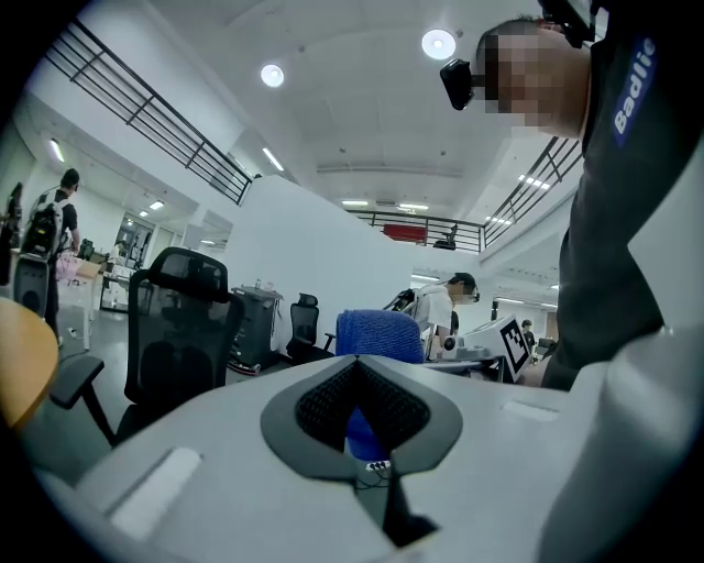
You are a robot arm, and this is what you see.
<question>What's the depth to point (255, 366)? Answer in a sentence.</question>
<answer>The estimated depth of point (255, 366) from the camera is 1.81 m.</answer>
<question>Please tell me the depth of point (388, 275) as seen from the camera. Answer in a sentence.</question>
<answer>Point (388, 275) sits 2.44 m from the camera.</answer>
<question>farther from camera: point (382, 291) than point (323, 192)?</question>
<answer>Nope</answer>
<question>Please identify which of point (386, 265) and point (251, 309) is nearest the camera. Answer in a sentence.</question>
<answer>Point (386, 265) and point (251, 309) differ in depth, and the closer of them is point (251, 309).</answer>
<question>How far apart, point to point, are point (251, 309) and point (382, 291)? Answer in a sentence.</question>
<answer>In the real scene, point (251, 309) and point (382, 291) are separated by 1.78 m, point to point.</answer>
